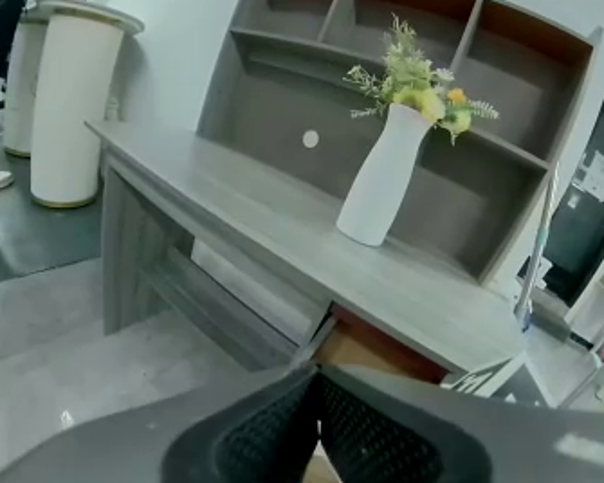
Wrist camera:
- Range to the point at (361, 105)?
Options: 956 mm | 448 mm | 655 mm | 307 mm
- 655 mm
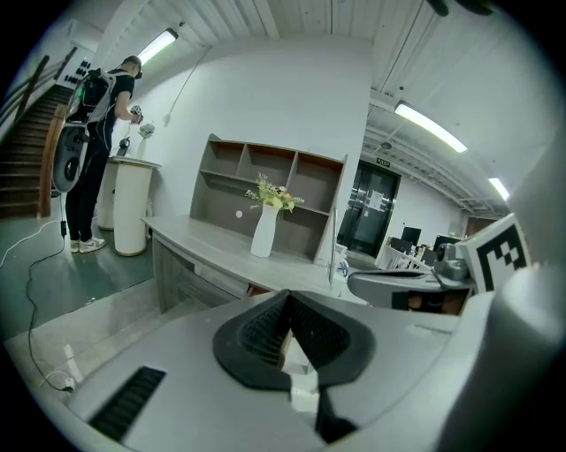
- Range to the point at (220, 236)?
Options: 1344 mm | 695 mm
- 695 mm
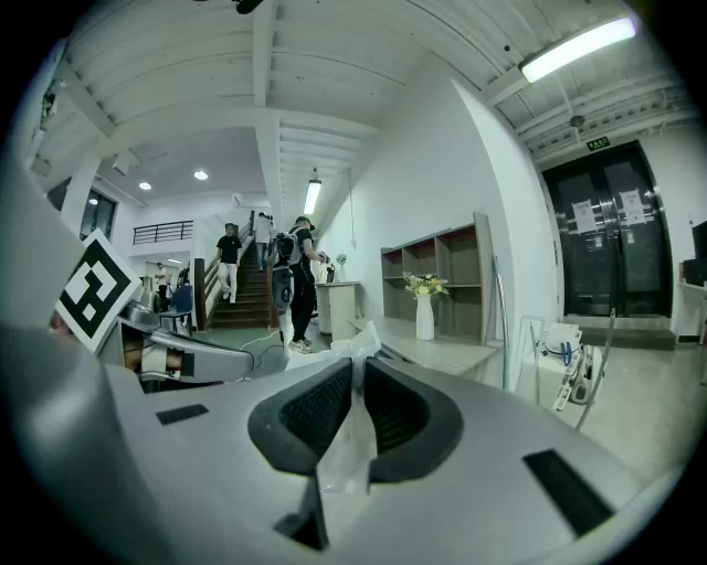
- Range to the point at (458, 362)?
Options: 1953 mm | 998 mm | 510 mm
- 510 mm
